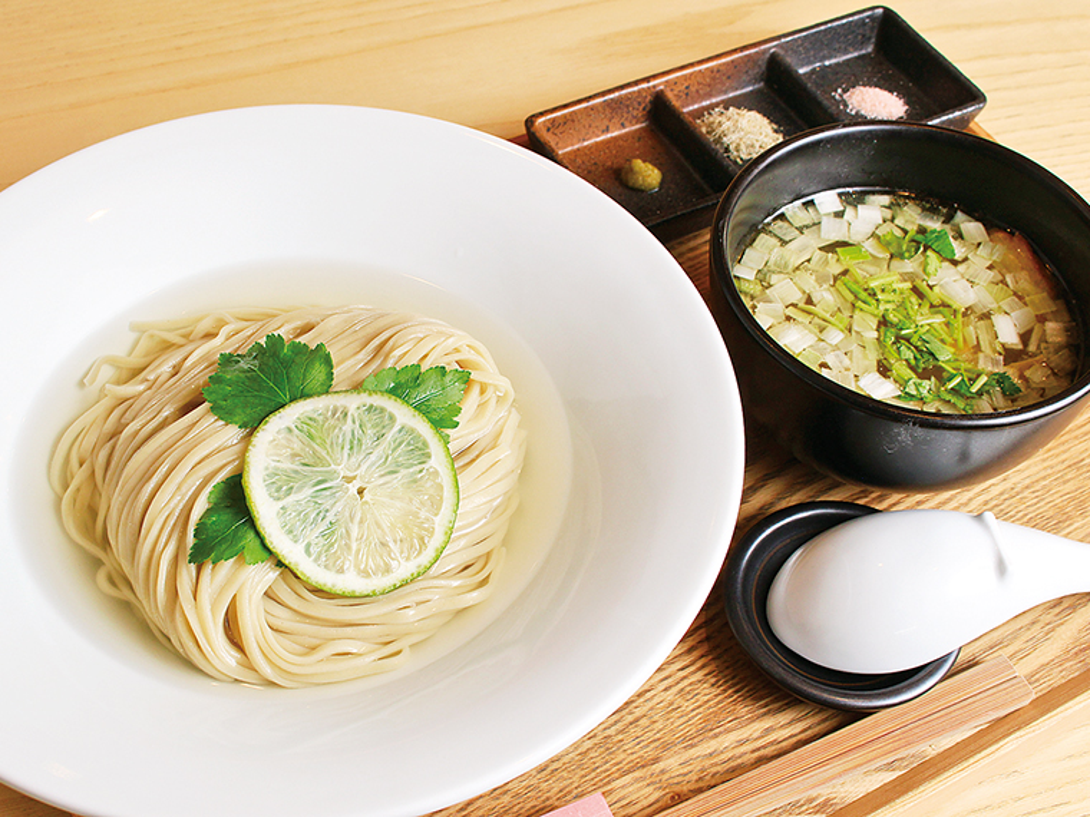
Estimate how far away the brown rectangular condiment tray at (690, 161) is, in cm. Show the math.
Edge pixels: (588, 182), (953, 64)
True size ≈ 15.1 cm
Size in pixels = √((953 - 588)² + (182 - 64)²) = 384 px
Focal length ≈ 1780 px
Depth = focal length × true size / size in pixels = 1780 × 15.1 / 384 = 70.0 cm
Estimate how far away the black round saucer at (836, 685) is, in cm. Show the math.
Edge pixels: (775, 511), (891, 706)
True size ≈ 6.9 cm
Size in pixels = √((891 - 775)² + (706 - 511)²) = 227 px
Depth = focal length × true size / size in pixels = 1780 × 6.9 / 227 = 54.1 cm
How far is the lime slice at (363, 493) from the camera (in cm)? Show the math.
Edge pixels: (243, 490), (458, 490)
True size ≈ 6.3 cm
Size in pixels = 458 - 243 = 215 px
Depth = focal length × true size / size in pixels = 1780 × 6.3 / 215 = 52.2 cm
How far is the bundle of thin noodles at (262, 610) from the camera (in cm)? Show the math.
Edge pixels: (50, 482), (519, 482)
True size ≈ 14.4 cm
Size in pixels = 519 - 50 = 469 px
Depth = focal length × true size / size in pixels = 1780 × 14.4 / 469 = 54.7 cm
